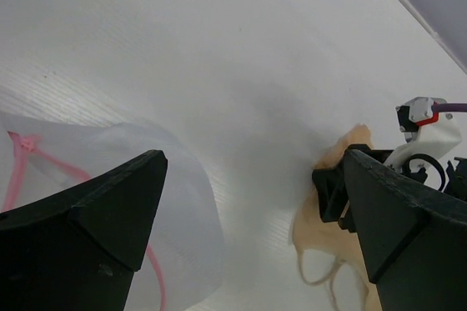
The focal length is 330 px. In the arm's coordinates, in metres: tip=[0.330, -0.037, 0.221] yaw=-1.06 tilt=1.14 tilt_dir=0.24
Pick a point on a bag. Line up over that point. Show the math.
Bag: at (44, 158)
Spot straight below the gripper: (159, 169)
Error right in the picture ≈ -0.099 m
Error up in the picture ≈ 0.010 m
Picture right, in the arm's axes = (cos(yaw), sin(yaw)) = (cos(-1.06), sin(-1.06)) = (0.489, -0.872)
Picture up, in the arm's axes = (-sin(yaw), cos(yaw)) = (0.872, 0.489)
Move = error right × picture right + error up × picture up = -0.099 × (0.489, -0.872) + 0.010 × (0.872, 0.489) = (-0.040, 0.091) m
New position = tip + move = (0.330, -0.037) + (-0.040, 0.091) = (0.290, 0.054) m
Length of the move = √((-0.040)² + 0.091²) = 0.099 m
Lined up before the move (within 0.02 m)? 0.099 ≥ 0.02, so no
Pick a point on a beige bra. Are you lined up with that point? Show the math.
Beige bra: at (313, 233)
Spot straight below the gripper: (159, 169)
Error right in the picture ≈ 0.193 m
Error up in the picture ≈ -0.079 m
Picture right, in the arm's axes = (cos(yaw), sin(yaw)) = (cos(-1.06), sin(-1.06)) = (0.489, -0.872)
Picture up, in the arm's axes = (-sin(yaw), cos(yaw)) = (0.872, 0.489)
Move = error right × picture right + error up × picture up = 0.193 × (0.489, -0.872) + (-0.079) × (0.872, 0.489) = (0.025, -0.207) m
New position = tip + move = (0.330, -0.037) + (0.025, -0.207) = (0.355, -0.244) m
Length of the move = √(0.025² + (-0.207)²) = 0.209 m
Lined up (within 0.02 m)? 0.209 ≥ 0.02, so no
